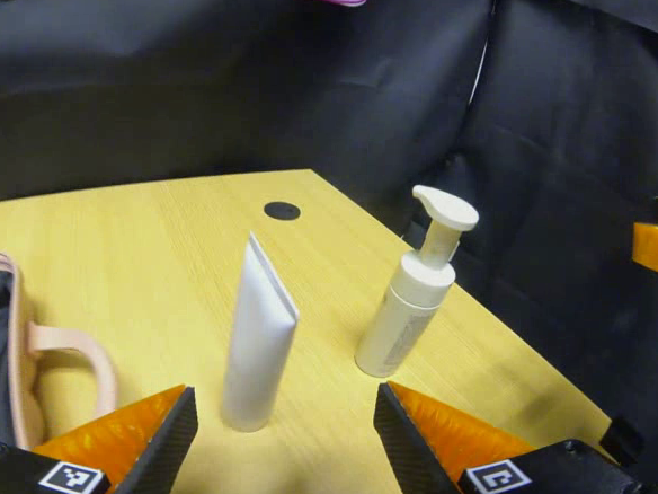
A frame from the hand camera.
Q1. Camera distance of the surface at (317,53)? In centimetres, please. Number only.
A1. 50.6

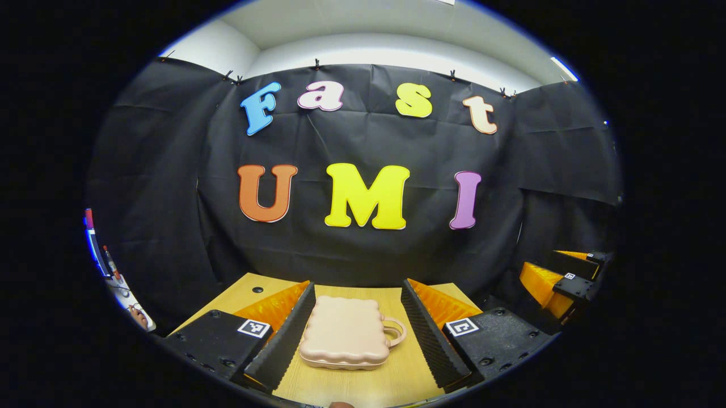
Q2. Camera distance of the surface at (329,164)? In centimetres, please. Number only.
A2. 73.5

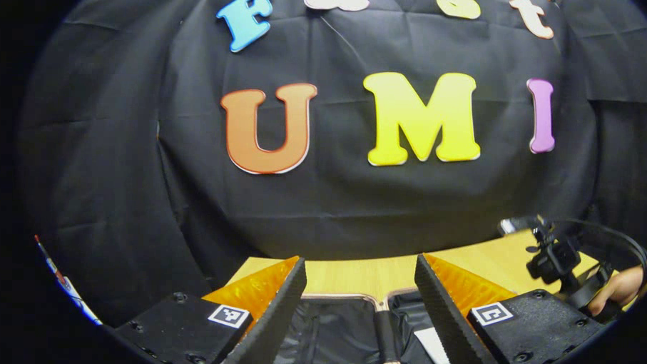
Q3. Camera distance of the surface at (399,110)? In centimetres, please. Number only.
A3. 57.5

